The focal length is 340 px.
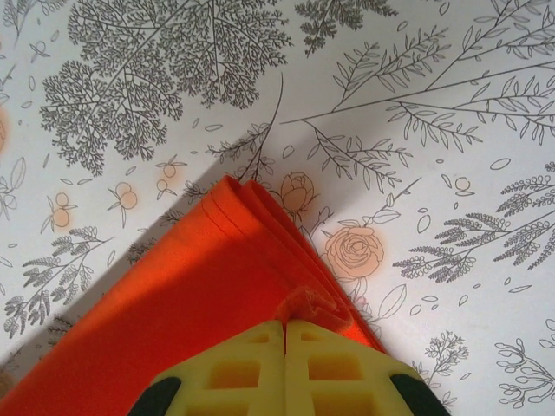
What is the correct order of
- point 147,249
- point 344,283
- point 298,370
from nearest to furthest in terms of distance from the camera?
point 298,370 < point 344,283 < point 147,249

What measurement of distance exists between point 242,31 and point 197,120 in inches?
1.81

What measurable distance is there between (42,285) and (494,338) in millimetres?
251

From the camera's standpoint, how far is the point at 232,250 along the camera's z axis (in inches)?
6.09

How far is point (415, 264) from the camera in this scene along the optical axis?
15.6 cm

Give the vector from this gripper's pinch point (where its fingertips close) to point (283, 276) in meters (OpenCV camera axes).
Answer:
(0.000, -0.005, 0.058)

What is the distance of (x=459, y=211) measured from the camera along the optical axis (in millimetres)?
148

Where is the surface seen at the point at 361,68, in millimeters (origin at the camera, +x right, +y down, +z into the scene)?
(35, -61, 147)

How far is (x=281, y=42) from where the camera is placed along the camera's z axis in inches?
5.98

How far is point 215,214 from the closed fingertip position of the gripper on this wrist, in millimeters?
72

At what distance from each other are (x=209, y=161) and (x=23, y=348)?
7.20 inches

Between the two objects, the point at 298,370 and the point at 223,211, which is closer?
the point at 298,370

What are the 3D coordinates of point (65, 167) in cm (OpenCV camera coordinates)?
(-12.0, -2.2, 18.8)

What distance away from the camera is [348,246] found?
0.529 ft

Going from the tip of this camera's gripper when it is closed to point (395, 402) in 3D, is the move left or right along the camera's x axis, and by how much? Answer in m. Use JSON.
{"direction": "right", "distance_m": 0.018}

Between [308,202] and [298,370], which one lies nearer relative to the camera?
[298,370]

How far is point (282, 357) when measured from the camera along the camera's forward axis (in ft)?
0.23

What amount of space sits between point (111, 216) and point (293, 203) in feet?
0.34

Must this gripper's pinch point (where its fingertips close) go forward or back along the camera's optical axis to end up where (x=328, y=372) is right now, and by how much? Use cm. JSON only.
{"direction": "back", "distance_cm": 2.1}

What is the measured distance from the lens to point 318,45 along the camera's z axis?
0.488ft

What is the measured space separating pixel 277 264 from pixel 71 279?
0.14 meters

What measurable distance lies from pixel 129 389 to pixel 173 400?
6.04 inches

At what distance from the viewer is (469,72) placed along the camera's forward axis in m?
0.14

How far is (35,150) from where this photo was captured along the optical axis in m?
0.19

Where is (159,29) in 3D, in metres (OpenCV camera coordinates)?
(-0.058, -0.086, 0.163)

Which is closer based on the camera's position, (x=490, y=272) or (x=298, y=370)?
(x=298, y=370)

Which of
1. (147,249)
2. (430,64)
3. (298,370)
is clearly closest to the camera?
(298,370)
